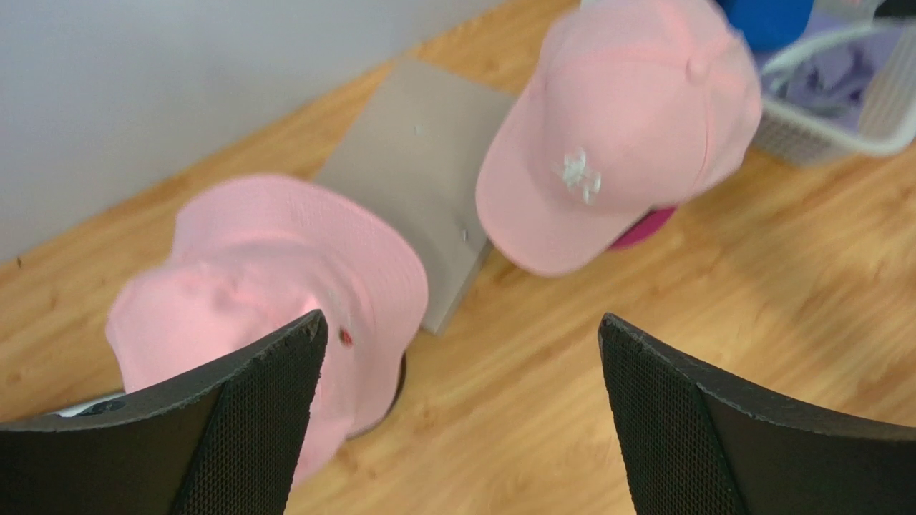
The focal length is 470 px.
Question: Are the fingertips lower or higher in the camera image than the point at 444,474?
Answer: Higher

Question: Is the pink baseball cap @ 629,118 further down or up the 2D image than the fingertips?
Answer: Up

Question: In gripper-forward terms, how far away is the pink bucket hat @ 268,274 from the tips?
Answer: 9.8 cm

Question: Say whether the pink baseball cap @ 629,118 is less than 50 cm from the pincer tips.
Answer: Yes

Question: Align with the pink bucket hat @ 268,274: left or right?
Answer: Left

